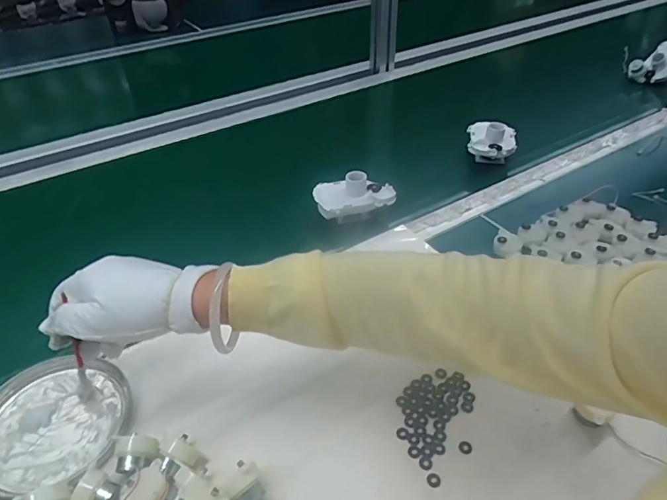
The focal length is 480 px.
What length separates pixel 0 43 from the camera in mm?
1900

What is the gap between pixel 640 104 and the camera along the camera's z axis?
41.24 inches

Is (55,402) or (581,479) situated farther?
(55,402)

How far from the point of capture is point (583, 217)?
601mm

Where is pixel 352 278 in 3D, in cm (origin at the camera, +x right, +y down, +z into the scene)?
(1.4, 2.1, 35.4)

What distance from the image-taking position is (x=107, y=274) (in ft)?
1.221

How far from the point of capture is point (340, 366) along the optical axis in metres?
0.464

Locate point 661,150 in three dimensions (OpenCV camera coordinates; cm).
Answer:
(53.0, -16.1, 78.0)

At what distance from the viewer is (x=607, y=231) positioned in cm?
57.1

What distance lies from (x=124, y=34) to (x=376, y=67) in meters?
0.675

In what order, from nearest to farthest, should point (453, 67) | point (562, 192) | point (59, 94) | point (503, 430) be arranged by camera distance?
point (503, 430) < point (562, 192) < point (453, 67) < point (59, 94)

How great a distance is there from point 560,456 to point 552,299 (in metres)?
0.181

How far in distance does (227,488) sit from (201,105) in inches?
29.05

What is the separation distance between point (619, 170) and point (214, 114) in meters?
0.709

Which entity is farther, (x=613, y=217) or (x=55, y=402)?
(x=613, y=217)

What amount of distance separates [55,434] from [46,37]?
6.733ft

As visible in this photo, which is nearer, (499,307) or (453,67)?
(499,307)

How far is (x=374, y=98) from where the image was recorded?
1020 mm

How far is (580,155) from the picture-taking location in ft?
2.531

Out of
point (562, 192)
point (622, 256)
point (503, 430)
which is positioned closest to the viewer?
point (503, 430)

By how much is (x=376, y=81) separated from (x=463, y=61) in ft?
0.945

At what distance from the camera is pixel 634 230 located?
569 mm

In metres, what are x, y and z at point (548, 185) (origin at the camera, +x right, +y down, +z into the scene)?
(0.310, -0.093, 0.697)
